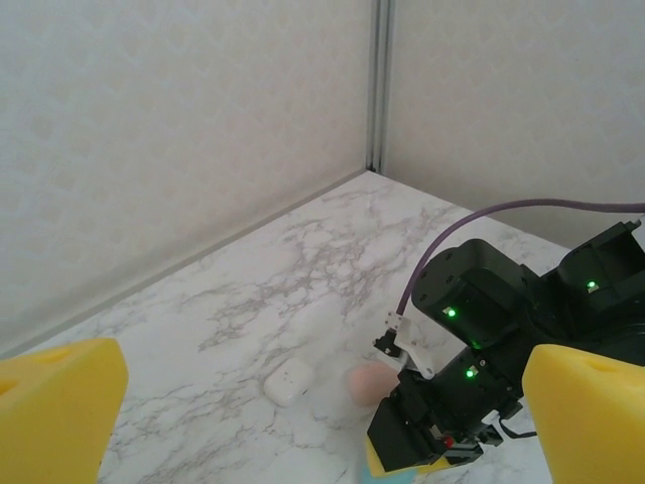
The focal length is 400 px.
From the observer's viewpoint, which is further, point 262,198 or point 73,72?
point 262,198

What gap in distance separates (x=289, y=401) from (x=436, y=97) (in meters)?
0.657

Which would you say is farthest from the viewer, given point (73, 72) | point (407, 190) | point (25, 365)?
point (407, 190)

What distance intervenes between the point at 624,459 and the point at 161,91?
602 millimetres

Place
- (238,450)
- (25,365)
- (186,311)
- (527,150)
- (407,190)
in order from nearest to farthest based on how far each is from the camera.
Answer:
(25,365) < (238,450) < (186,311) < (527,150) < (407,190)

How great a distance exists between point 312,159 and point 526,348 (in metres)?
0.632

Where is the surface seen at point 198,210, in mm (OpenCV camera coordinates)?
(-209, -54, 679)

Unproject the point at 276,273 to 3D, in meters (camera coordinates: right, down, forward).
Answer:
(-0.069, 0.052, 0.640)

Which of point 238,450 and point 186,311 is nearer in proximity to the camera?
point 238,450

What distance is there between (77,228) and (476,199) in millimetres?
740

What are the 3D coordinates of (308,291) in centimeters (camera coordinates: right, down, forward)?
(-1.6, 7.6, 60.5)

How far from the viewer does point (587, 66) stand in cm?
60.4

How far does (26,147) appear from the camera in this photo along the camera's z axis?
46.0 cm

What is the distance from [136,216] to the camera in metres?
0.600

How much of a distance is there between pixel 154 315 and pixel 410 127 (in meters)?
0.652

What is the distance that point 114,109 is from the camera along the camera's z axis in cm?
51.1

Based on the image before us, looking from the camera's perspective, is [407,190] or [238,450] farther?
[407,190]

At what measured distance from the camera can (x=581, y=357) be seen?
0.085m

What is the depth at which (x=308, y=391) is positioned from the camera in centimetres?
46.7

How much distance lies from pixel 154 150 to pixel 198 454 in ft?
1.338

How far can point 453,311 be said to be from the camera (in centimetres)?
28.6

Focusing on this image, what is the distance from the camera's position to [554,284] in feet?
0.986

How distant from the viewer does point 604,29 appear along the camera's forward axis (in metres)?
0.572
